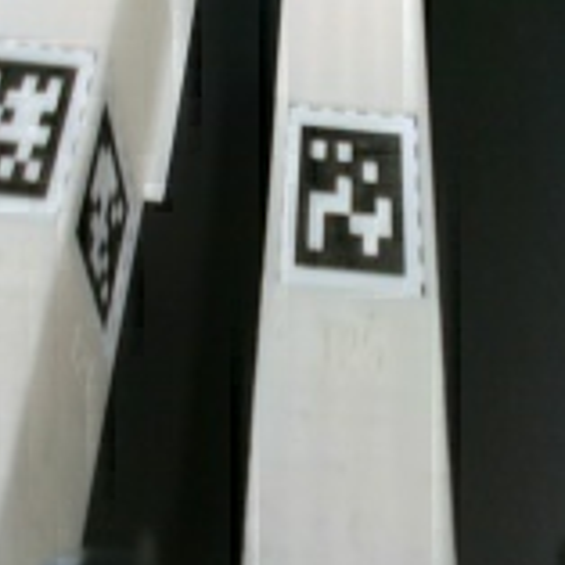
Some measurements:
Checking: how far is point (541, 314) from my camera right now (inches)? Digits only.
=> 5.2
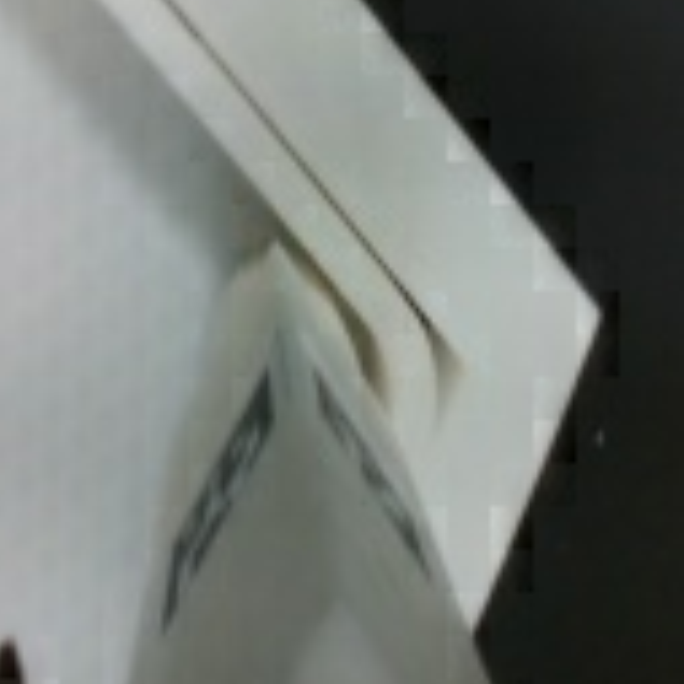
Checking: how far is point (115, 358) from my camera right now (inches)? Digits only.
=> 7.4
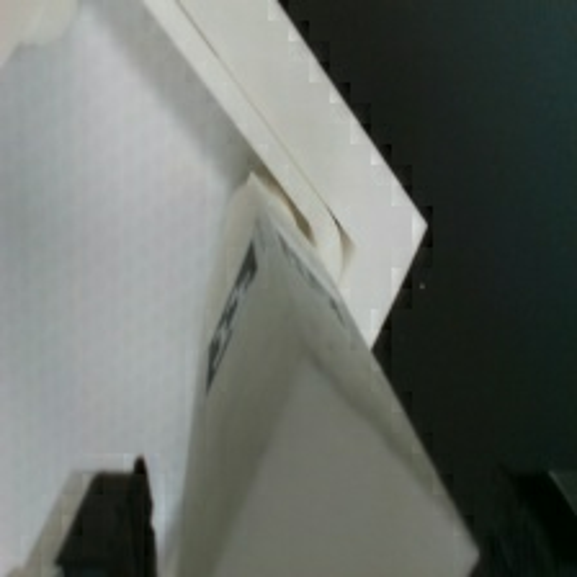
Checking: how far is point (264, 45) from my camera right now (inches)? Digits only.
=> 5.6
